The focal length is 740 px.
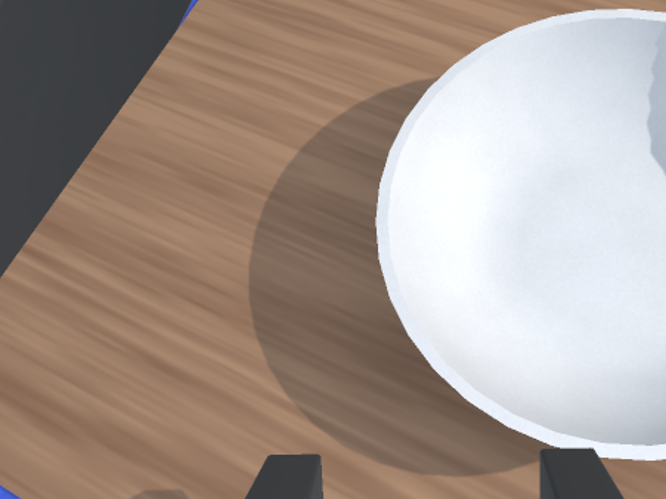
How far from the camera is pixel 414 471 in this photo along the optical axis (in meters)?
0.190

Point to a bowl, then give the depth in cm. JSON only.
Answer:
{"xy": [631, 233], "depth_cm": 19.5}

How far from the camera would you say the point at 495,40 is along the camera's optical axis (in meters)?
0.198

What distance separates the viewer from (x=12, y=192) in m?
0.702

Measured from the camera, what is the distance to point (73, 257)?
0.240 m

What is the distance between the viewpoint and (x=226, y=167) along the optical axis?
239mm

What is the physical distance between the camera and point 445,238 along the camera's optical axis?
200mm

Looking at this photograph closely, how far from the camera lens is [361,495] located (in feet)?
0.628

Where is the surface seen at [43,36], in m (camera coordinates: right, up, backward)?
(-0.257, 0.192, -0.692)

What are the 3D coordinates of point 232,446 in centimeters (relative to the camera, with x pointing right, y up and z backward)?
(-2.6, -5.2, -20.5)

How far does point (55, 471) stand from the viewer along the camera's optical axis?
0.214 m
